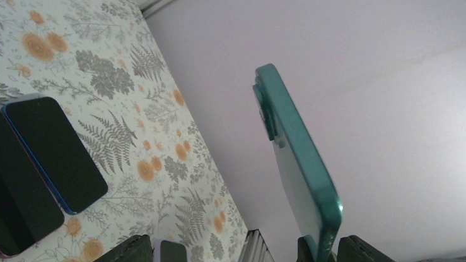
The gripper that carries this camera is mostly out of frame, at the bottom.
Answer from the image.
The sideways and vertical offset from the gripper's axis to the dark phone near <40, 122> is 24.7 cm to the left and 3.6 cm down.
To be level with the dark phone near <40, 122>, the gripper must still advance 23.5 cm.
